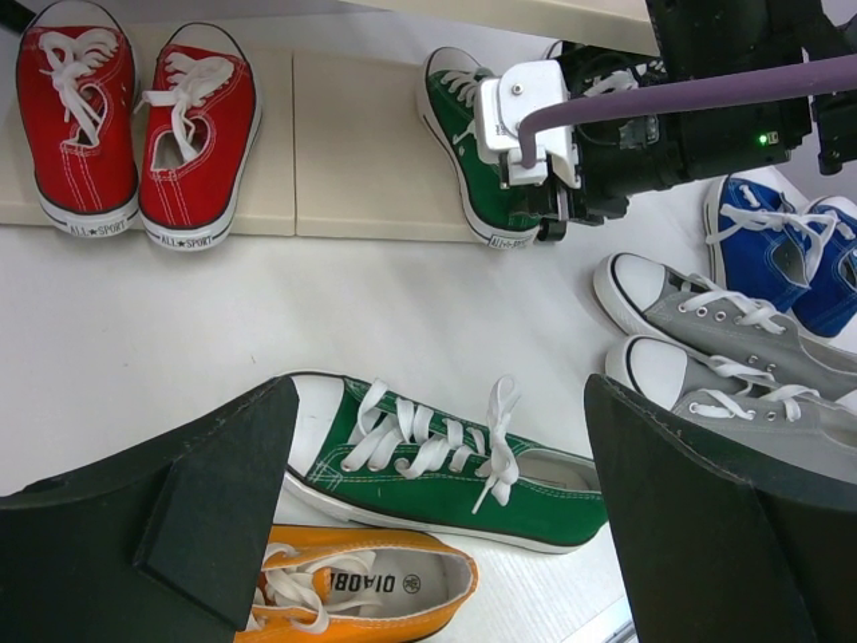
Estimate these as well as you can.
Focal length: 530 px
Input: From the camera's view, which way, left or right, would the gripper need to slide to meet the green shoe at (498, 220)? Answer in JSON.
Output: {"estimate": "right"}
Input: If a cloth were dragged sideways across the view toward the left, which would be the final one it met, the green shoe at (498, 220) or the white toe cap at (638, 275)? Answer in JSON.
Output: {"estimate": "the green shoe"}
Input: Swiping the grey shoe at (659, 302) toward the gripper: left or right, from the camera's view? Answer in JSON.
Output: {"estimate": "left"}
